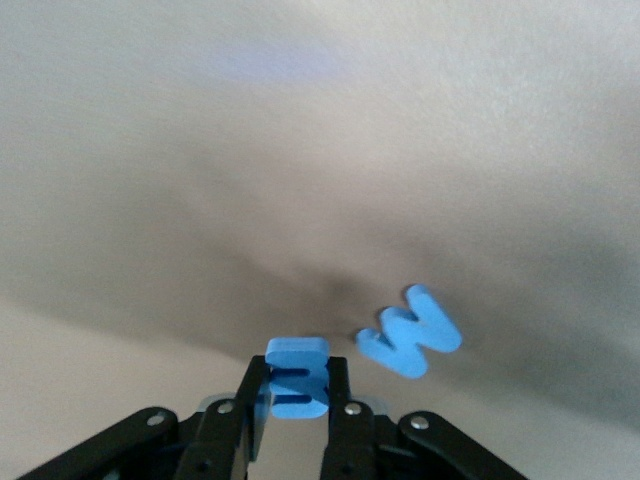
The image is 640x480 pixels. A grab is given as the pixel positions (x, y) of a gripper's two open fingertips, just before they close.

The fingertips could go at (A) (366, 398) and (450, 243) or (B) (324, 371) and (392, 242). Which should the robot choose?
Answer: A

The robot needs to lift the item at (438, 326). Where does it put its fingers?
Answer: [[358, 369], [465, 296]]

